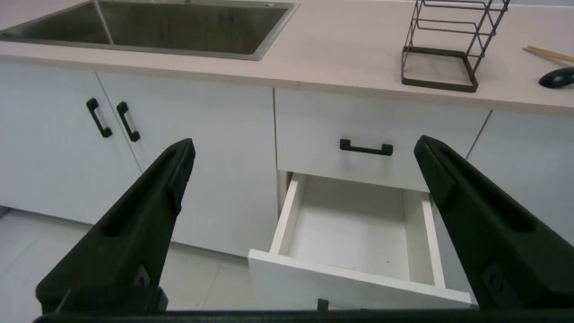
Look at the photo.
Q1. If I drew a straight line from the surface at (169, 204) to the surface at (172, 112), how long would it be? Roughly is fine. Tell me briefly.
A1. Around 58cm, point to point.

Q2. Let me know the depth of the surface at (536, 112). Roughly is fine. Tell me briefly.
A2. I'd estimate 46cm.

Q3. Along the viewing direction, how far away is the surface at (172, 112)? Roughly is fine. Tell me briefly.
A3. Roughly 64cm.

